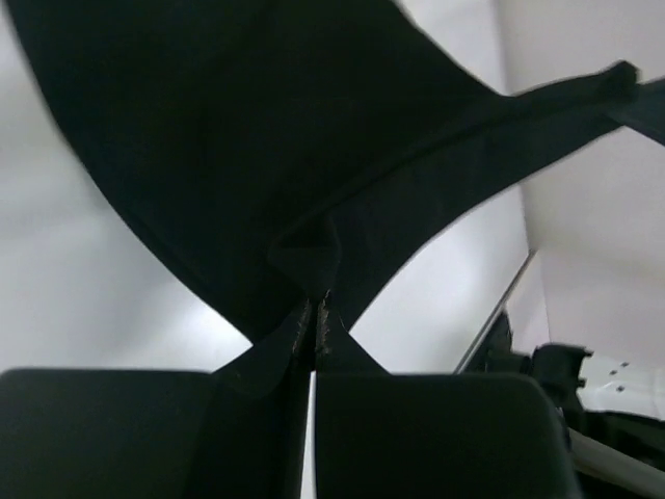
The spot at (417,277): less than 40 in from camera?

yes

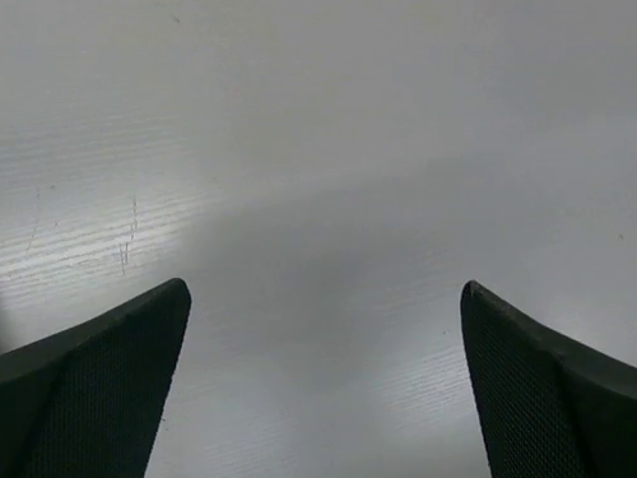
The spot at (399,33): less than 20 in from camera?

yes

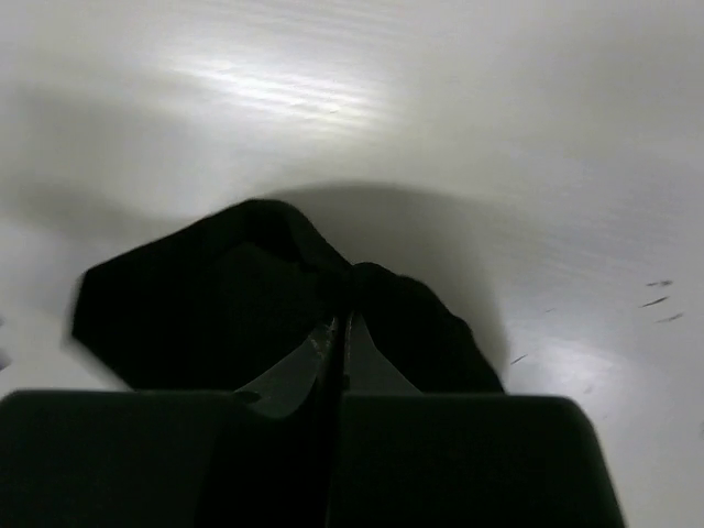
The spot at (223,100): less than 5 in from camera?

no

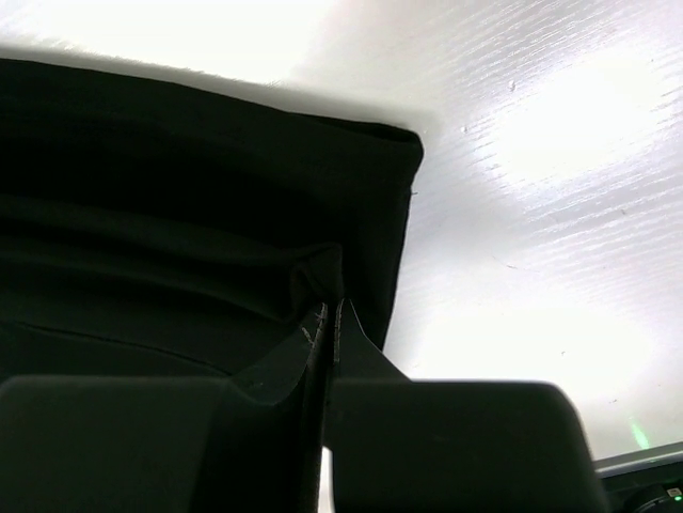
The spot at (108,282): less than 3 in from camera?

no

